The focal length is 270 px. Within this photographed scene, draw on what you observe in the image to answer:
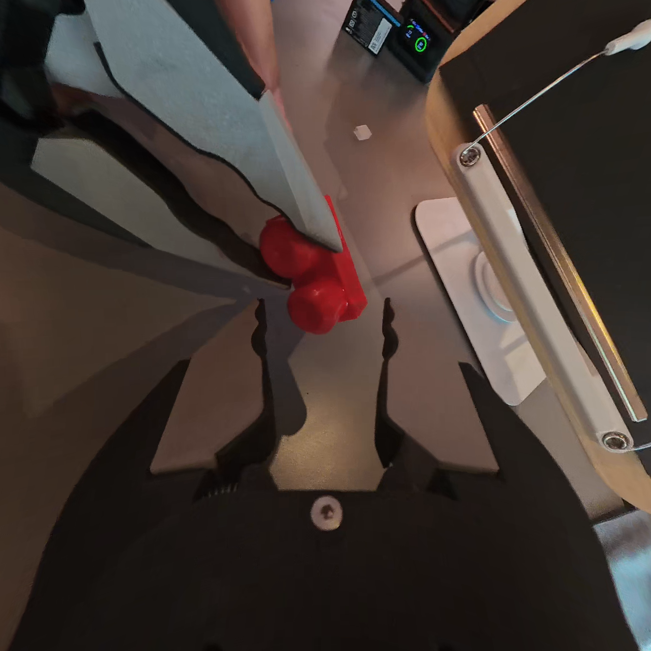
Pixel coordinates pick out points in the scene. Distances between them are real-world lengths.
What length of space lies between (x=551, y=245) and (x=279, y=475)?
21.4 centimetres

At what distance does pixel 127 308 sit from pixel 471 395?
164 millimetres

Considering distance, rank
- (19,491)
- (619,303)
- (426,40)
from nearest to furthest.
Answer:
(19,491), (619,303), (426,40)

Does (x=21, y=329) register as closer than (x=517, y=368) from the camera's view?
Yes

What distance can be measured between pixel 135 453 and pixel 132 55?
0.334 ft

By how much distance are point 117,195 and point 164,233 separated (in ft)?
0.060

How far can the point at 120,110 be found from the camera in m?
0.170

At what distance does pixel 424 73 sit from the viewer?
13.60 inches

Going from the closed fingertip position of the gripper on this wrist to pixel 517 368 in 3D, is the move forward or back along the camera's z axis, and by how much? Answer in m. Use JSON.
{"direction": "forward", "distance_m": 0.132}

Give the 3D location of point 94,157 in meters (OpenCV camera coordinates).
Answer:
(-0.076, -0.055, 0.090)

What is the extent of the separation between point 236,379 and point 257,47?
0.115 m

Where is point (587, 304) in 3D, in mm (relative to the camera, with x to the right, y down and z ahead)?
(159, -12, 166)

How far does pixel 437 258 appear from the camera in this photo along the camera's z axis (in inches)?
10.72

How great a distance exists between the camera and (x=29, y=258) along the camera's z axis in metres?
0.132

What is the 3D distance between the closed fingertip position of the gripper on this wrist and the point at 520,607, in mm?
129

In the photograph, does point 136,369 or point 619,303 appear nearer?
point 136,369

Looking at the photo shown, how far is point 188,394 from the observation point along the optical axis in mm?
78

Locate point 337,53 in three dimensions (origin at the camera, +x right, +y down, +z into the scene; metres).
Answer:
(0.013, -0.291, 0.292)

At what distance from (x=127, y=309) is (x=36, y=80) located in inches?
3.65

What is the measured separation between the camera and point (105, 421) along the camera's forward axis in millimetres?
130

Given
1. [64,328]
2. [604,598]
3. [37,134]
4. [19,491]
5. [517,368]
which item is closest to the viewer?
[604,598]

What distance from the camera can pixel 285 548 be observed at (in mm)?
45

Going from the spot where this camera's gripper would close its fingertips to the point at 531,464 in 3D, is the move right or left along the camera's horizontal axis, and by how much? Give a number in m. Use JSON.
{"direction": "right", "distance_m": 0.047}

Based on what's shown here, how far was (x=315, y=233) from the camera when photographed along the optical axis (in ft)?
0.374

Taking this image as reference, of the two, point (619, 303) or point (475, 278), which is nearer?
point (619, 303)

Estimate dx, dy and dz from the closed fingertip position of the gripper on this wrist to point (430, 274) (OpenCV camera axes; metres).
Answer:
(0.103, -0.035, 0.115)

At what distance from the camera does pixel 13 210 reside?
0.134 m
